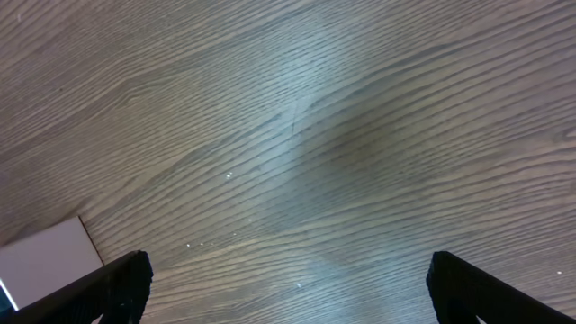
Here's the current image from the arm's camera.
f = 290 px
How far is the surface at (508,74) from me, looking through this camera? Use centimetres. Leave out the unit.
27.1
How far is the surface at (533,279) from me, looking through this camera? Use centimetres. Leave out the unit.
30.3
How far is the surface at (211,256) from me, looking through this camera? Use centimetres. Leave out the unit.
35.5
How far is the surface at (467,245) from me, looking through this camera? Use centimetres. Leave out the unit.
30.7
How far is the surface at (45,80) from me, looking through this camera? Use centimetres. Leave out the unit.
34.4
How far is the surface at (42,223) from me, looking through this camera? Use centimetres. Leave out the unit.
38.4
